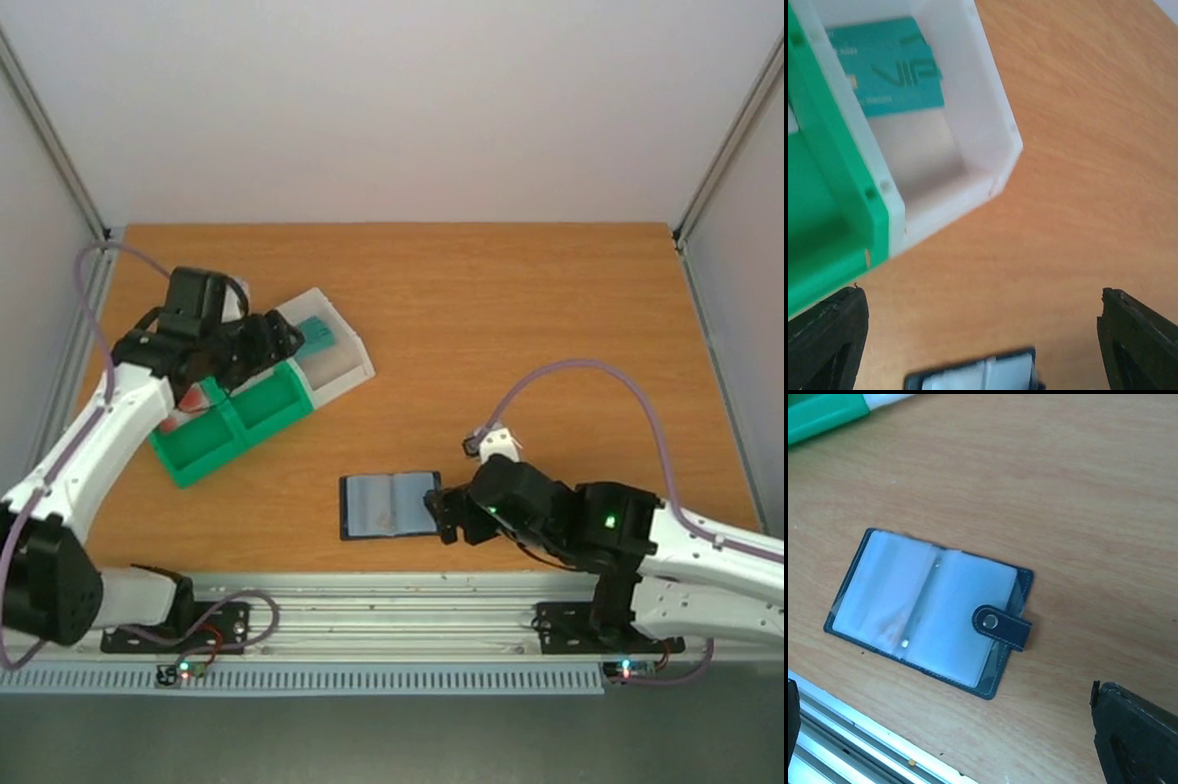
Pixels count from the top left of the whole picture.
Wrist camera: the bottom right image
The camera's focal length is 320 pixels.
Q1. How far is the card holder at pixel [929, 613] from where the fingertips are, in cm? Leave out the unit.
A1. 16

